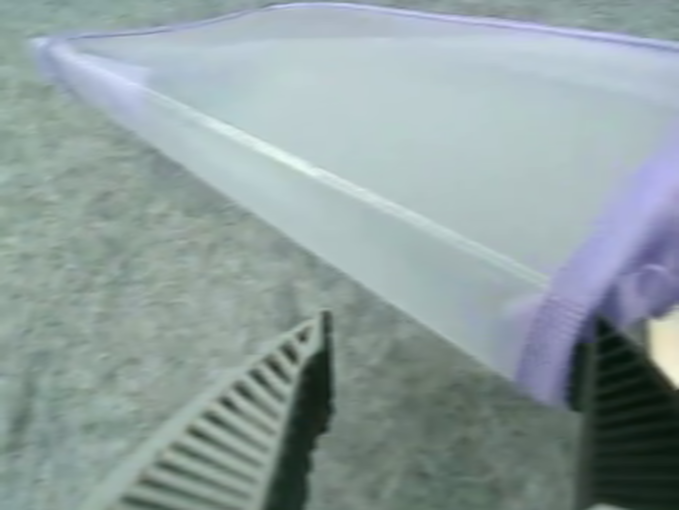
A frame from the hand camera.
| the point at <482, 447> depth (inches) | 8.2 |
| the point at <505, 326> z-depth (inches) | 5.0 |
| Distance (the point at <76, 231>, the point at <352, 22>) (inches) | 5.5 |
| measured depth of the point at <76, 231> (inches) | 9.8 |
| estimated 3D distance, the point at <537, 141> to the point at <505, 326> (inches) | 3.5 |
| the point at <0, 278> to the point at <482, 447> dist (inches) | 6.8 |
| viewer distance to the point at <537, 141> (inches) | 7.7 |
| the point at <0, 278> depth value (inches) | 9.4 |
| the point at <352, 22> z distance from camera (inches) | 11.0 |
